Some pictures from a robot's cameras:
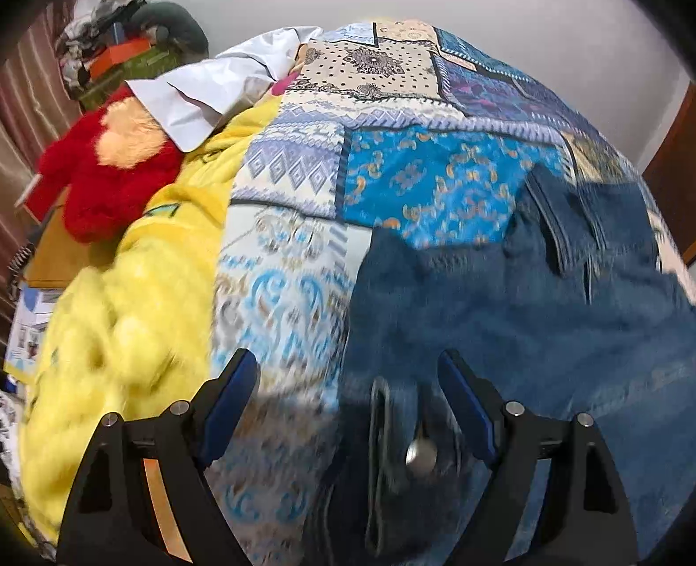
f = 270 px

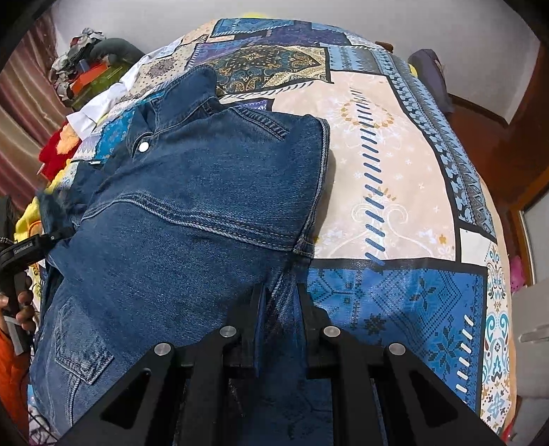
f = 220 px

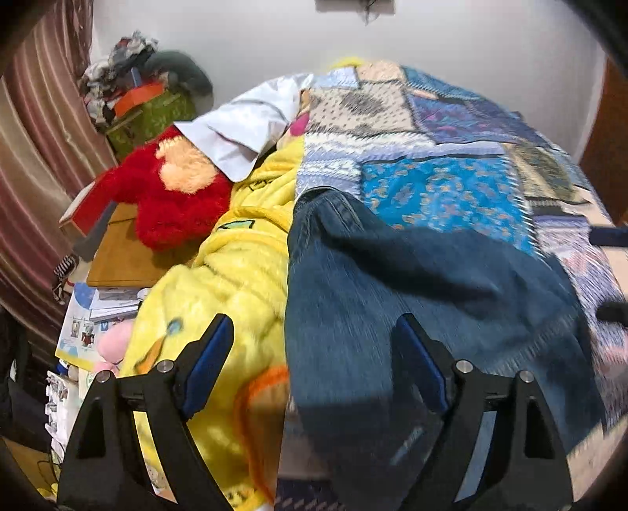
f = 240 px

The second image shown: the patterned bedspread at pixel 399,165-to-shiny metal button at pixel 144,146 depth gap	11.9 cm
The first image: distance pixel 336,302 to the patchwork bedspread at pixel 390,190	11.0 cm
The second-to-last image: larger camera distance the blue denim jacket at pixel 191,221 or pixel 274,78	Pixel 274,78
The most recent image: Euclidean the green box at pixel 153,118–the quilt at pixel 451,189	134.4 cm
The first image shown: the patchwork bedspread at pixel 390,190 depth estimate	22.0 cm
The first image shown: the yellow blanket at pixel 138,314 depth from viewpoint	12.0 cm
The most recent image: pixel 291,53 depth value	101.9 cm
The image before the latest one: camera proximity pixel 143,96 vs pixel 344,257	Pixel 344,257
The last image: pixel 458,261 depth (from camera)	13.3 cm
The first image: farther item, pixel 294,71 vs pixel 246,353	Pixel 294,71
